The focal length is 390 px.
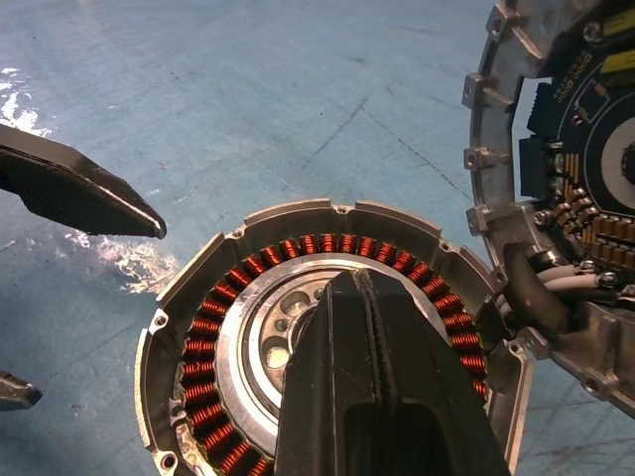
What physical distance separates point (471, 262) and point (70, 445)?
0.13 m

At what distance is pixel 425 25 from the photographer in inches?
12.07

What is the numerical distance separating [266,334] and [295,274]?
19 millimetres

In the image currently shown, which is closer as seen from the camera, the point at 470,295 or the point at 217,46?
the point at 470,295

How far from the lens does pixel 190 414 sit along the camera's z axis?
9.5 centimetres

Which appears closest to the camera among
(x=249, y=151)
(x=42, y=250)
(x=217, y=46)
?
(x=42, y=250)

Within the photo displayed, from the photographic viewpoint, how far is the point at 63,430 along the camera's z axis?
4.72 inches

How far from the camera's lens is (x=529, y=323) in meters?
0.09

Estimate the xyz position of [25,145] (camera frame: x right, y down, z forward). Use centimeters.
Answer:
(-8.5, -2.8, 11.4)

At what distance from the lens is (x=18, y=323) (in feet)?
0.47

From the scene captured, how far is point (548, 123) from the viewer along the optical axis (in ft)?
0.28

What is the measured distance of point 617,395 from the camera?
7.4cm

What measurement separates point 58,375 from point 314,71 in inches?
8.79

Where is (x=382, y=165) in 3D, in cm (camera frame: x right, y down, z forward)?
(3.4, -3.6, 19.3)

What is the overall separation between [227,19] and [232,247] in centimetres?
28.6

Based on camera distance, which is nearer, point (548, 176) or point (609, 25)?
point (609, 25)

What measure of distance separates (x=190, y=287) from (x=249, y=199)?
7.8 cm

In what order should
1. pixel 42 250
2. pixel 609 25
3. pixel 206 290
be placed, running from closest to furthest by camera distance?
1. pixel 609 25
2. pixel 206 290
3. pixel 42 250

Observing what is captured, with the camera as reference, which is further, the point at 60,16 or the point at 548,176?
the point at 60,16

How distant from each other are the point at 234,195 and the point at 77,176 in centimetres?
7.5

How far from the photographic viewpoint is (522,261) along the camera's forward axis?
92 millimetres

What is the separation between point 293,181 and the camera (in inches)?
7.35

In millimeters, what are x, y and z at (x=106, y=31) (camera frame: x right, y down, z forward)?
(-169, -170, 315)
